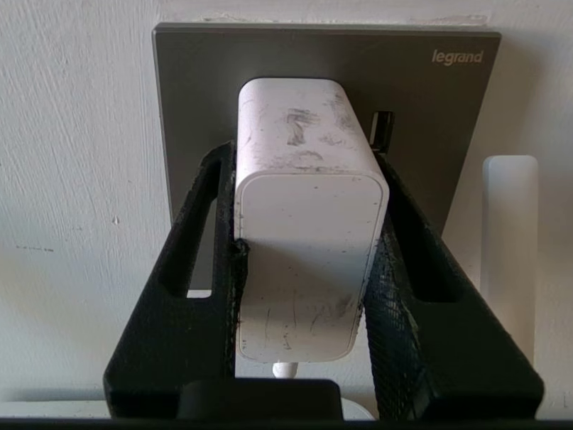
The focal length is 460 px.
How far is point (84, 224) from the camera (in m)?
0.160
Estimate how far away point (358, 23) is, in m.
0.124
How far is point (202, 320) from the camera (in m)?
0.076
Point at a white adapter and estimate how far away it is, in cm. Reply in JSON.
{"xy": [312, 189], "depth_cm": 9.2}
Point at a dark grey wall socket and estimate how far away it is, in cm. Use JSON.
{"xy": [412, 72], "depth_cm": 12.3}
